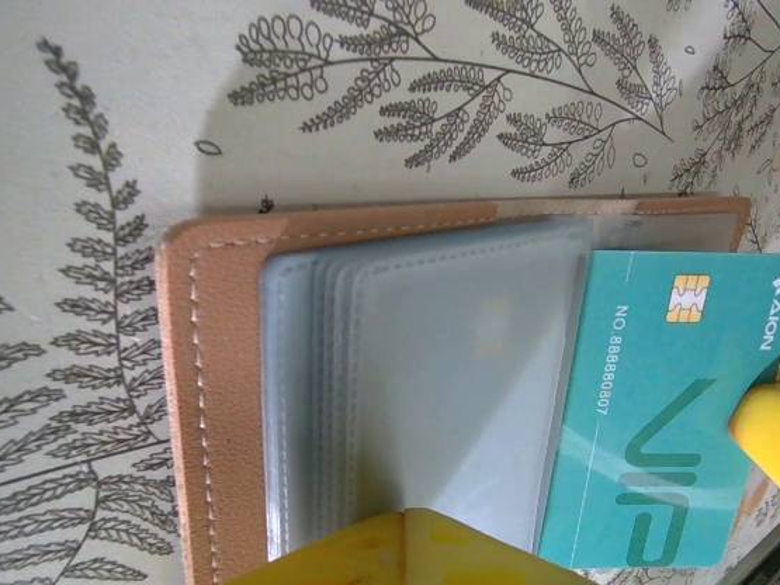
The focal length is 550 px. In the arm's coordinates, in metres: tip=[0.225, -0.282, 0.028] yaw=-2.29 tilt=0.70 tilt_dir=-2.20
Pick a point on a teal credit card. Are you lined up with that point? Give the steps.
Teal credit card: pixel (682, 329)
Going straight down, the gripper lands at: (356, 497)
Gap right in the image ~ 0.074 m
Gap up in the image ~ 0.021 m
Image right, in the arm's axes = (cos(yaw), sin(yaw)) = (cos(-2.29), sin(-2.29)) = (-0.659, -0.752)
Image up, in the arm's axes = (-sin(yaw), cos(yaw)) = (0.752, -0.659)
Move = gap right * image right + gap up * image up = 0.074 * (-0.659, -0.752) + 0.021 * (0.752, -0.659) = (-0.033, -0.069) m
New position = tip + move = (0.225, -0.282) + (-0.033, -0.069) = (0.192, -0.351) m
Length of the move = sqrt((-0.033)**2 + (-0.069)**2) = 0.076 m
Lined up (within 0.02 m)? 0.076 >= 0.02, so no
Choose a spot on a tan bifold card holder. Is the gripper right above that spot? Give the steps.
Tan bifold card holder: pixel (367, 359)
Going straight down, the gripper lands at: (356, 497)
Gap right in the image ~ -0.005 m, ignoring height (the point only appears right of the landing spot because of the viewpoint)
Gap up in the image ~ 0.035 m
Image right, in the arm's axes = (cos(yaw), sin(yaw)) = (cos(-2.29), sin(-2.29)) = (-0.659, -0.752)
Image up, in the arm's axes = (-sin(yaw), cos(yaw)) = (0.752, -0.659)
Move = gap right * image right + gap up * image up = -0.005 * (-0.659, -0.752) + 0.035 * (0.752, -0.659) = (0.030, -0.019) m
New position = tip + move = (0.225, -0.282) + (0.030, -0.019) = (0.255, -0.301) m
Length of the move = sqrt(0.030**2 + (-0.019)**2) = 0.036 m
Lined up (within 0.02 m)? 0.036 >= 0.02, so no
